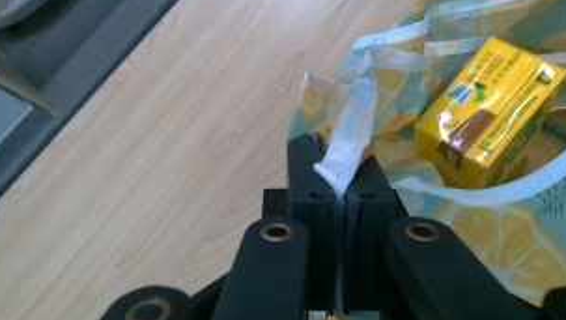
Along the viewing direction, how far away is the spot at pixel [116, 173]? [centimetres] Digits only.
39.4
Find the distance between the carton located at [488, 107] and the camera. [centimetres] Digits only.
19.0
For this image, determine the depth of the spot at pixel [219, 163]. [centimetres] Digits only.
35.8
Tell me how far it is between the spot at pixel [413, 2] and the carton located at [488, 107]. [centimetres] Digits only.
20.2
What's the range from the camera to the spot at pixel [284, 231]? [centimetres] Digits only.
7.6
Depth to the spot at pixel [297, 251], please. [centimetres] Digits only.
6.8
